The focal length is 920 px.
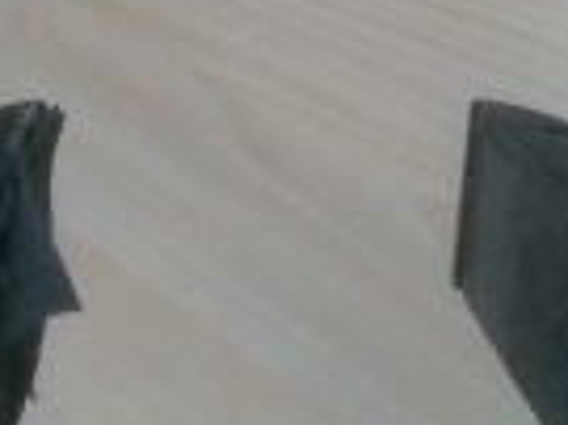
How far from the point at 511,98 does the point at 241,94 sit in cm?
8.0

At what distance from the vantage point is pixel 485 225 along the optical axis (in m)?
0.101

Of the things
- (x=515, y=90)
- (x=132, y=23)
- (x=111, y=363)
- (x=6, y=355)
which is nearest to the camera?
(x=6, y=355)

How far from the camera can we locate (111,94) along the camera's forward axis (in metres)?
0.287

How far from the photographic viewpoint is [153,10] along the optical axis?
0.312m

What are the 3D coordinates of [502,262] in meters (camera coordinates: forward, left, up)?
(0.098, -0.022, -0.005)

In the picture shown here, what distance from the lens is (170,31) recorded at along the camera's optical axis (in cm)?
30.6

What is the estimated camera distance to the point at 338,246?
0.248m

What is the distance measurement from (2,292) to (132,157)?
193 millimetres

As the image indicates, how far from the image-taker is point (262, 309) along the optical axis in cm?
23.7

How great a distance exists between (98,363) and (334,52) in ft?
0.418

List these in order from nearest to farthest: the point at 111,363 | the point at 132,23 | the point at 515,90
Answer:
the point at 111,363 < the point at 515,90 < the point at 132,23

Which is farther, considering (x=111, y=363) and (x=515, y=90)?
(x=515, y=90)

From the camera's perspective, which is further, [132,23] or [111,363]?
[132,23]

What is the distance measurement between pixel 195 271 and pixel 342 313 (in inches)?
1.57

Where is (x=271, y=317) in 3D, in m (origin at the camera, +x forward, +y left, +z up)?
(0.235, 0.004, -0.026)

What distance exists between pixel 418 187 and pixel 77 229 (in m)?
0.095

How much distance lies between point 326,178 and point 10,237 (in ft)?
0.603

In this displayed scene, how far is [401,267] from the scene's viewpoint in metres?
0.243

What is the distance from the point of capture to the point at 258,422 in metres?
0.218

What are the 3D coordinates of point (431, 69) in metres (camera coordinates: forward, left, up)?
(0.288, -0.045, 0.045)

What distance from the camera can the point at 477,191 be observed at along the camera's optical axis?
4.05 inches
